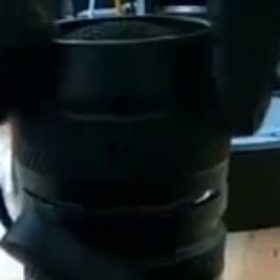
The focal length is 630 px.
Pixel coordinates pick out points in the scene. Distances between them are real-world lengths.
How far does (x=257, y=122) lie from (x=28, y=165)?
0.03 m

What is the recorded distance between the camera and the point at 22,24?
76 millimetres

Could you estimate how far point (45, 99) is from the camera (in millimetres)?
72

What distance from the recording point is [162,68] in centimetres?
7.0

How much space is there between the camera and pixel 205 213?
7.7cm

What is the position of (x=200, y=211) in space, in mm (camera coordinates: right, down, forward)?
(7, 9, 76)

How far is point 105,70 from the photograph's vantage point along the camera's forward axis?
0.07 meters

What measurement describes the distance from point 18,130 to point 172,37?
2.1 centimetres

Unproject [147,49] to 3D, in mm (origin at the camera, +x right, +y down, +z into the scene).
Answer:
(1, -10, 69)

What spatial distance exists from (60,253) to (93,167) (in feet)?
0.04

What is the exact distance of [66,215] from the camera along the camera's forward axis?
74 millimetres

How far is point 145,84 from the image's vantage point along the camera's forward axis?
7.0 cm

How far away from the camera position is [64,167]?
0.236ft

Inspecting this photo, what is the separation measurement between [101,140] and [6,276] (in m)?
0.19

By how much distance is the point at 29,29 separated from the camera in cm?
7.7

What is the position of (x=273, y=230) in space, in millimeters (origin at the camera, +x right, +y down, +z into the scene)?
(62, 43, 301)
